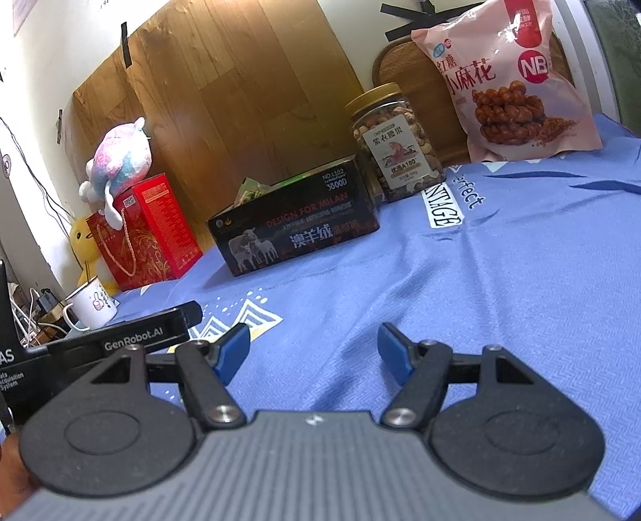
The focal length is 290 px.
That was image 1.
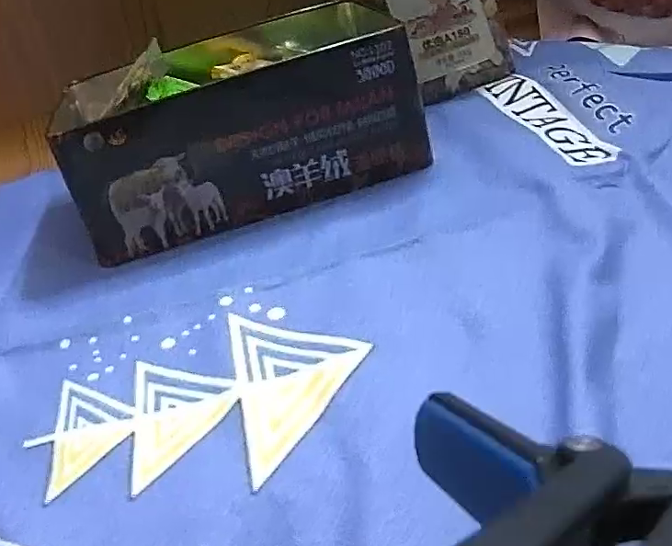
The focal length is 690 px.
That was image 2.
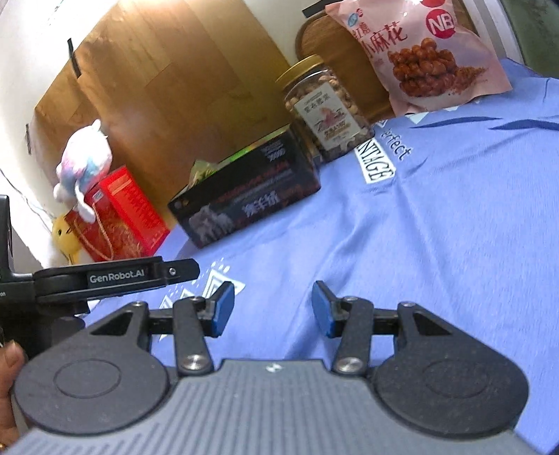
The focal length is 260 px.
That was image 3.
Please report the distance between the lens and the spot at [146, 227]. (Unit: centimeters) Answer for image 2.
37.1 cm or so.
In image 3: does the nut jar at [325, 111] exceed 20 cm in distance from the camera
Yep.
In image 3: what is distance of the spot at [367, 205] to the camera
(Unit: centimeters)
Roughly 21.6 cm.
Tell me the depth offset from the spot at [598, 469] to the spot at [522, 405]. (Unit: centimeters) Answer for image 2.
Looks like 14.6 cm.
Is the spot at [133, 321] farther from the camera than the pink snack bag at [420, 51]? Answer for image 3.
Nope.
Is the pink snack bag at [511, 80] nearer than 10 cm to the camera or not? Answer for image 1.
Nope.
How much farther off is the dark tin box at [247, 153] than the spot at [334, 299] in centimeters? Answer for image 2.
5.7 cm.
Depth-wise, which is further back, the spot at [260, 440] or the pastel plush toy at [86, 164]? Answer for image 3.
The pastel plush toy at [86, 164] lies farther out.
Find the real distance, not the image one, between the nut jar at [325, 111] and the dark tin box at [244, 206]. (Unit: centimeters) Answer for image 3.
The distance is about 18.4 cm.
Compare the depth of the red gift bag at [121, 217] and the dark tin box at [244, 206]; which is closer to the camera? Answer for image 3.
Pretty sure it's the dark tin box.
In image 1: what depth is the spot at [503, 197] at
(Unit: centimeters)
24.1 cm or so.
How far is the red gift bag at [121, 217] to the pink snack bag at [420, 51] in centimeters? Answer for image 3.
Around 60.4 cm, point to point.
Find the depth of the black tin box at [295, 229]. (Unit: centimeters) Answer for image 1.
The camera is 34.7 cm from the black tin box at [295, 229].
